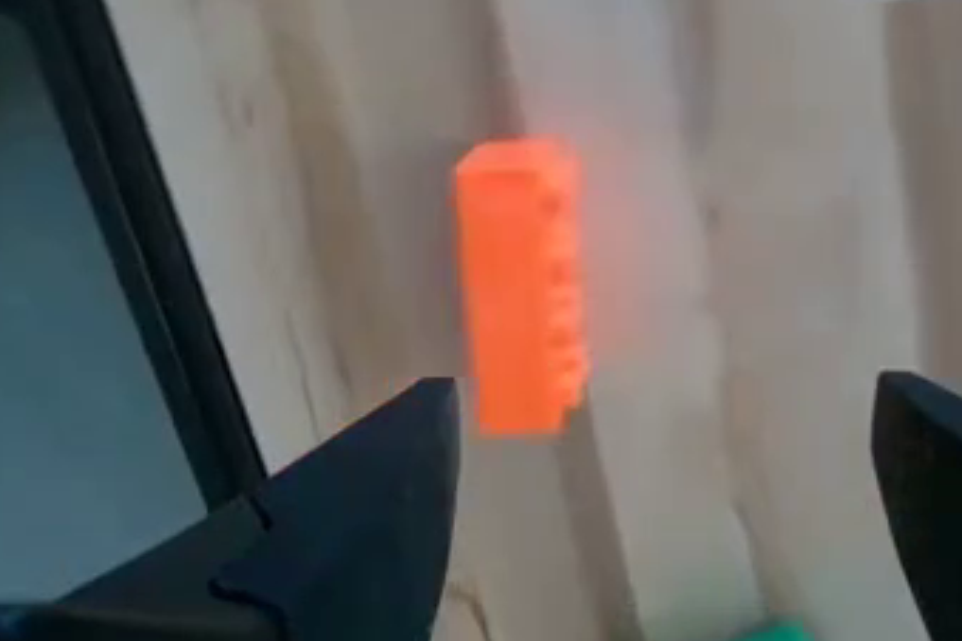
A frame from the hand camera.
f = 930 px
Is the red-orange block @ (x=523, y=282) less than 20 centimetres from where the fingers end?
yes

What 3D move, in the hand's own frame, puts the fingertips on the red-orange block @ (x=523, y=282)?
left 2.5 centimetres, down 2.3 centimetres, forward 9.5 centimetres

